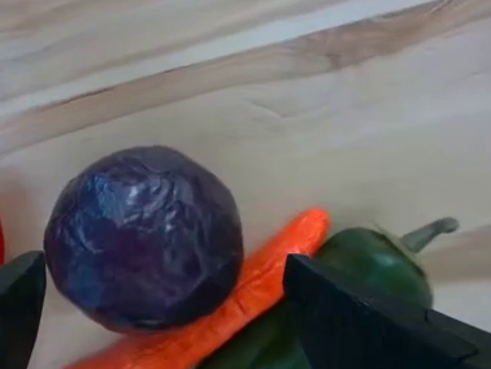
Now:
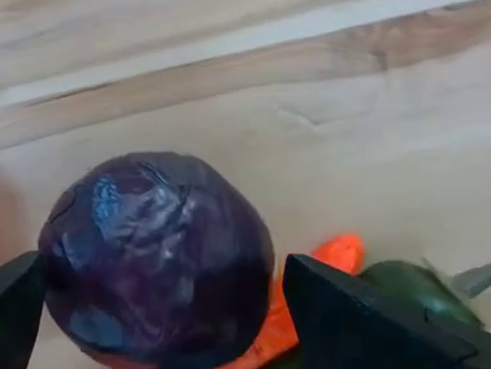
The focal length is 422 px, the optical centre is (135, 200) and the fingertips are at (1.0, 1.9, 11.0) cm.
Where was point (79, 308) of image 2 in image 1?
[89, 286]
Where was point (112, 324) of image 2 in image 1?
[118, 298]
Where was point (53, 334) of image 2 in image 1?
[67, 311]
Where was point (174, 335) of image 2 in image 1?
[172, 302]
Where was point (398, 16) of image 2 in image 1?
[346, 23]
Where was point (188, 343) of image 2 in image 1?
[184, 307]
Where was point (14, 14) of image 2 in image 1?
[23, 32]
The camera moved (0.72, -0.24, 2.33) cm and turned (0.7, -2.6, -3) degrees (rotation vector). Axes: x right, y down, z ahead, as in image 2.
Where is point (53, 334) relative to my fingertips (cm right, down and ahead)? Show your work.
Same point in image 1: (67, 311)
Lens distortion: small
Without the rotation = (67, 311) rotated by (-0.7, 2.6, 3) degrees = (81, 313)
Parallax in x = 81 − 53 = 28 px
Pixels from centre = 81 − 135 = -54 px
Depth = (focal length × move right − pixels from centre × move ahead) / parallax = (422 × 0.72 − (-54) × 2.33) / 28 = (303.84 − (-125.82)) / 28 = 429.66 / 28 = 15.3 cm
Right of the camera = (x − centre x) × depth / focal length = (53 − 135) × 15.3 / 422 = -3.0 cm
Down from the camera = (y − centre y) × depth / focal length = (334 − 200) × 15.3 / 422 = 4.9 cm
From the fingertips = (right, down, depth) − fingertips = (-3.0, 4.9, 15.3) − (1.0, 1.9, 11.0) = (-4.0, 3.0, 4.3) cm
Between the fingers? no
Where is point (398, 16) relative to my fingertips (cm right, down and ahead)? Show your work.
Same point in image 1: (346, 23)
Lens distortion: small
Without the rotation = (346, 23) rotated by (-0.7, 2.6, 3) degrees = (379, 37)
Parallax in y = 37 − 16 = 21 px
Pixels from centre = 37 − 200 = -163 px
Depth = (focal length × move down − pixels from centre × move ahead) / parallax = (422 × (-0.24) − (-163) × 2.33) / 21 = (-101.28 − (-379.79)) / 21 = 278.51 / 21 = 13.3 cm
Right of the camera ≈ 8.4 cm
Down from the camera ≈ -5.9 cm
From the fingertips = (right, down, depth) − fingertips = (8.4, -5.9, 13.3) − (1.0, 1.9, 11.0) = (7.4, -7.8, 2.3) cm
Between the fingers? no
